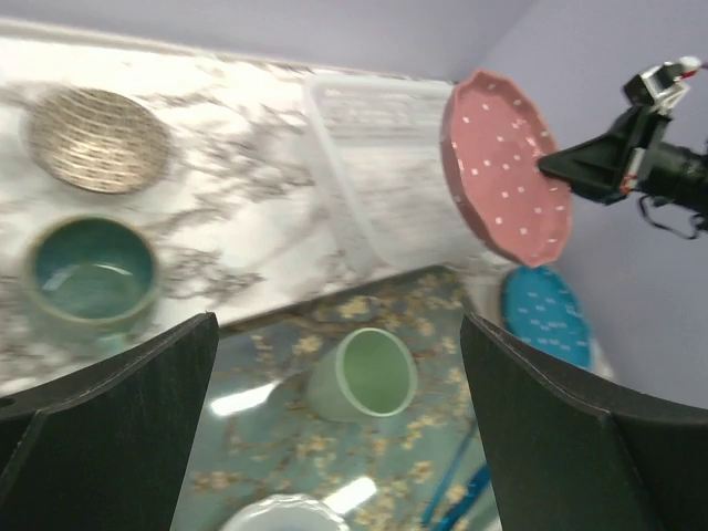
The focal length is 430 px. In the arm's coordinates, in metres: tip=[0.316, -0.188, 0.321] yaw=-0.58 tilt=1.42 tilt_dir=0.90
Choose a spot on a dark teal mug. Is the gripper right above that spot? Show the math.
Dark teal mug: at (90, 276)
Spot straight below the gripper: (178, 440)
Gap right in the image ~ -0.103 m
Gap up in the image ~ 0.128 m
Image right, in the arm's axes = (cos(yaw), sin(yaw)) = (cos(-0.58), sin(-0.58)) = (0.836, -0.548)
Image up, in the arm's axes = (-sin(yaw), cos(yaw)) = (0.548, 0.836)
Move = gap right * image right + gap up * image up = -0.103 * (0.836, -0.548) + 0.128 * (0.548, 0.836) = (-0.016, 0.163) m
Goal = tip + move = (0.316, -0.188) + (-0.016, 0.163) = (0.300, -0.025) m
Distance to move = sqrt((-0.016)**2 + 0.163**2) = 0.164 m
Lined up (within 0.02 m)? 0.164 >= 0.02, so no
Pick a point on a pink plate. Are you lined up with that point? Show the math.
Pink plate: at (495, 138)
Spot straight below the gripper: (178, 440)
Gap right in the image ~ 0.210 m
Gap up in the image ~ 0.269 m
Image right, in the arm's axes = (cos(yaw), sin(yaw)) = (cos(-0.58), sin(-0.58)) = (0.836, -0.548)
Image up, in the arm's axes = (-sin(yaw), cos(yaw)) = (0.548, 0.836)
Move = gap right * image right + gap up * image up = 0.210 * (0.836, -0.548) + 0.269 * (0.548, 0.836) = (0.323, 0.110) m
Goal = tip + move = (0.316, -0.188) + (0.323, 0.110) = (0.639, -0.078) m
Distance to move = sqrt(0.323**2 + 0.110**2) = 0.341 m
Lined up (within 0.02 m)? 0.341 >= 0.02, so no
